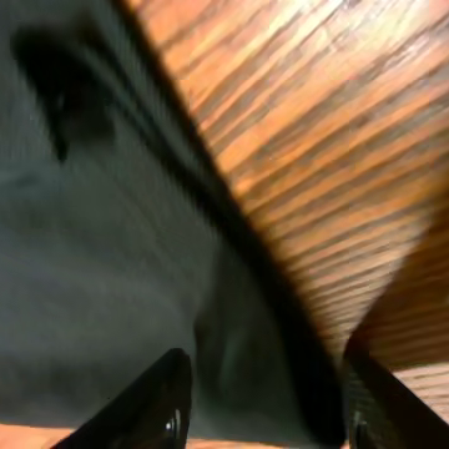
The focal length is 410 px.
* **the black fabric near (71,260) left-right offset from the jaws:** left: 5.2 cm
* **forward distance from the jaw tips along the tool axis to the black fabric:** 2.2 cm
* **Cam-frame fingertip up/down to face the black fabric:** up
